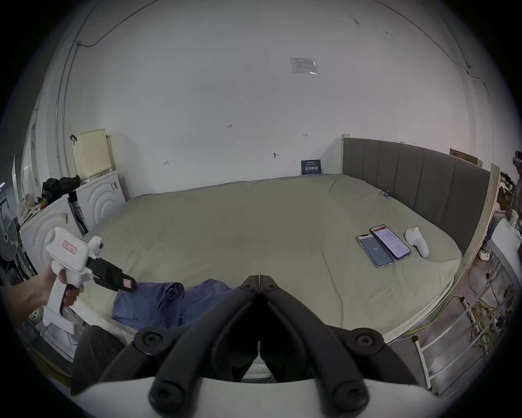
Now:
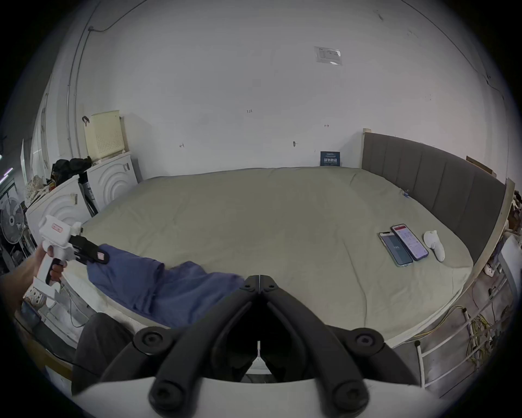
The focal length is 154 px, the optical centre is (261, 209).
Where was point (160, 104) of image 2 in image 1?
[144, 122]
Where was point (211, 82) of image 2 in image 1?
[192, 99]
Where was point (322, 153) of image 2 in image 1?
[303, 162]
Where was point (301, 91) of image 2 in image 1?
[279, 103]
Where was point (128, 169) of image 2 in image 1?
[116, 187]
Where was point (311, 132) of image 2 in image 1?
[290, 142]
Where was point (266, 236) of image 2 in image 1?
[244, 248]
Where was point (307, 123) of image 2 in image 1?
[285, 134]
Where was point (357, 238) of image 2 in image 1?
[334, 244]
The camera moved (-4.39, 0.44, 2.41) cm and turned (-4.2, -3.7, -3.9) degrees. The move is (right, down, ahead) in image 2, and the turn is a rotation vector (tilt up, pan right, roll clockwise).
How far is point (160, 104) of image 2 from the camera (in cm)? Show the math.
Match in image 1: (144, 122)
Lens distortion: too large to triangulate
Depth ≈ 99.7 cm
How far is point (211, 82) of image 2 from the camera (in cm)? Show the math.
Match in image 1: (192, 99)
Lens distortion: too large to triangulate
Depth ≈ 92.3 cm
